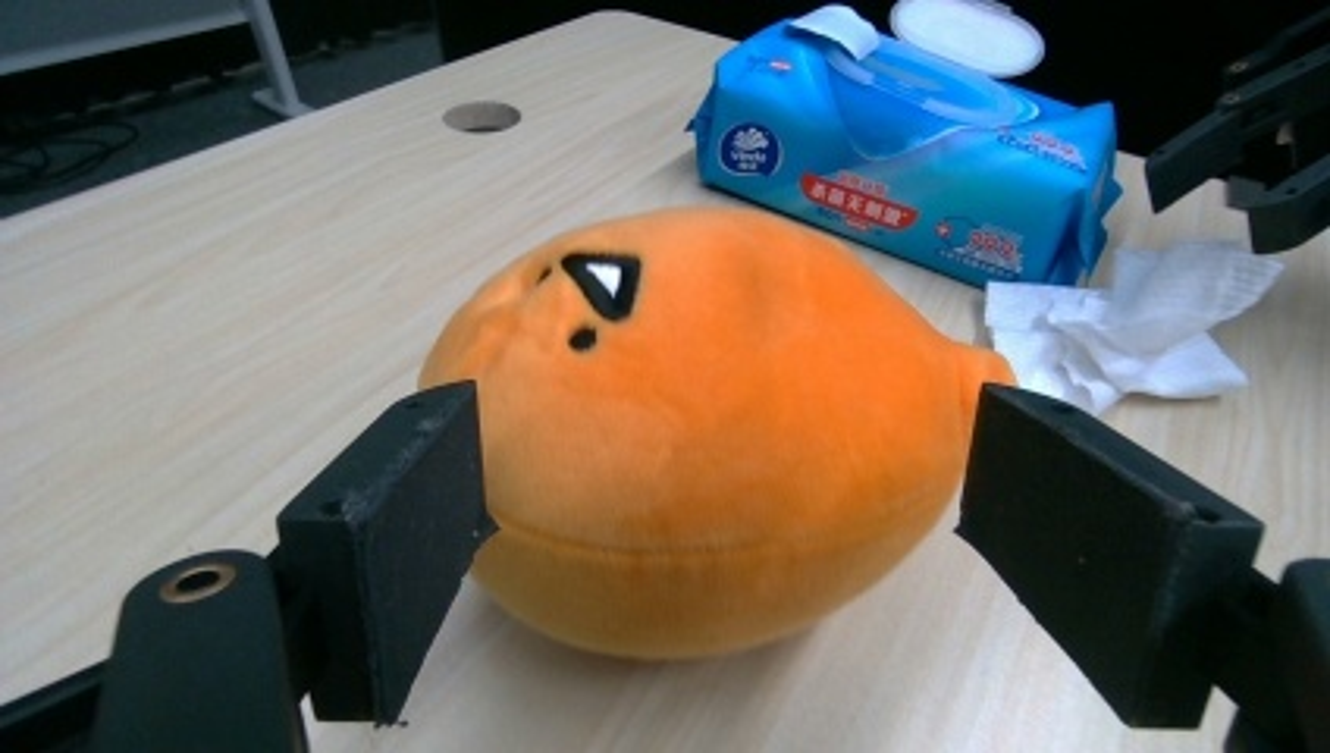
Input: If you cut the picture in two and binned the half without the blue tissue pack, which half, left or right, did you bin?
A. right
B. left
Output: B
Input: If a level laser beam moves downward across the image from its top, which of the orange plush toy or the blue tissue pack does it cross first?
A. the orange plush toy
B. the blue tissue pack
Output: B
Input: Suppose the image is rotated 180 degrees. Which of the orange plush toy or the blue tissue pack would end up nearer the bottom edge?
A. the blue tissue pack
B. the orange plush toy
Output: A
